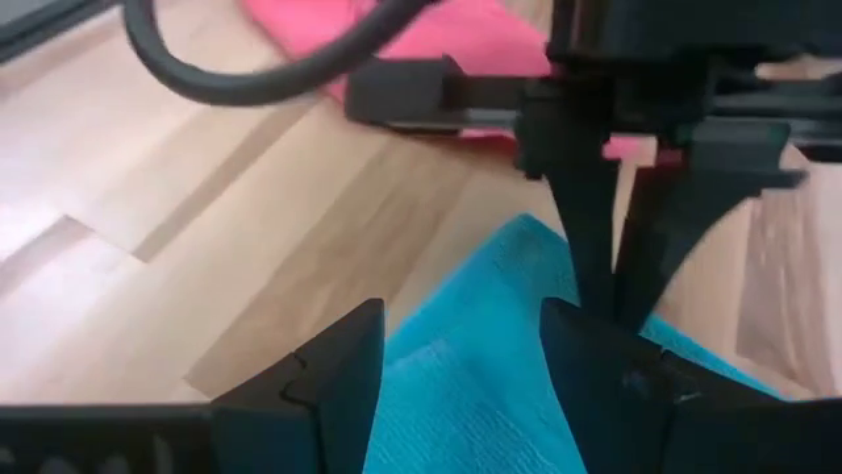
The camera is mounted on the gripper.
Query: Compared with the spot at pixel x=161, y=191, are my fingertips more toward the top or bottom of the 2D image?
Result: bottom
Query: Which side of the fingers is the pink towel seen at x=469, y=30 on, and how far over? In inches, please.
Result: right 0.6 in
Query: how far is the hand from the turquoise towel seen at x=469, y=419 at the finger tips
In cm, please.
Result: 5.8 cm
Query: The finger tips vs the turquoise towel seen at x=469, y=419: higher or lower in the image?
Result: higher
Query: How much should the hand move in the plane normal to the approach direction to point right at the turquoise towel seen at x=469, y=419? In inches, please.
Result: right 0.2 in / down 2.1 in
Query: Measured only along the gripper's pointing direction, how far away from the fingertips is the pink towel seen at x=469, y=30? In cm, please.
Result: 18.4 cm
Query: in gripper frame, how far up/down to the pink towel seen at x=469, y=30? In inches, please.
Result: up 3.2 in
